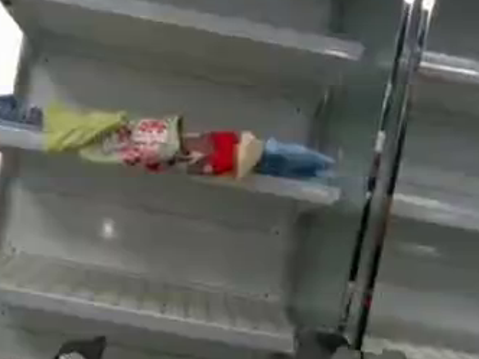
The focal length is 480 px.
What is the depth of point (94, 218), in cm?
144.9
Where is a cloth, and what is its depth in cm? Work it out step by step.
Location: (75, 127)
Opposite edges: (45, 127), (120, 127)
Size in the image = 120 − 45 = 75 px
Physical size ≈ 17.1 cm
Distance from the camera = focal length × physical size / size in the image = 480 × 17.1 / 75 = 109.4 cm
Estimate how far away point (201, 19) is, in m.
1.068
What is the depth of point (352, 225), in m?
1.036
